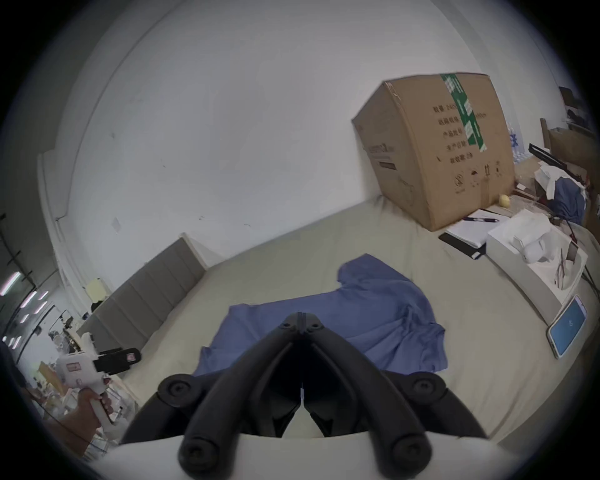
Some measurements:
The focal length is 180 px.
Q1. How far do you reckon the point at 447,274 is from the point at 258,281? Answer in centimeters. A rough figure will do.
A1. 70 centimetres

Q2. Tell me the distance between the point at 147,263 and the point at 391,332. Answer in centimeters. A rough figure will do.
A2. 136 centimetres

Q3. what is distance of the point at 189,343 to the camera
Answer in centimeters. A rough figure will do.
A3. 55 centimetres

